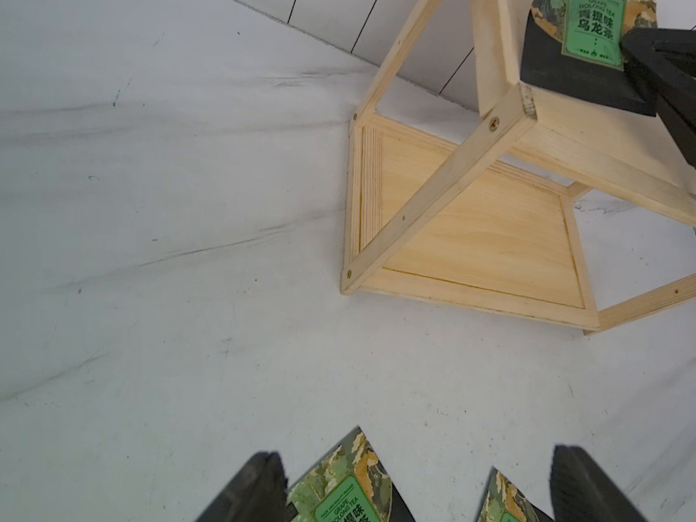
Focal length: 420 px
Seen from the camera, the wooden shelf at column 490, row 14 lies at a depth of 21.3 cm.
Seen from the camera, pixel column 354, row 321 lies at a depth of 36.2 cm.
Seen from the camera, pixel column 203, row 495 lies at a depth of 28.3 cm.
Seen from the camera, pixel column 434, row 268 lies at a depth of 38.6 cm.
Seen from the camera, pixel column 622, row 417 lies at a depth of 44.7 cm.
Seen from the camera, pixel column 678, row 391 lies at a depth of 50.2 cm.
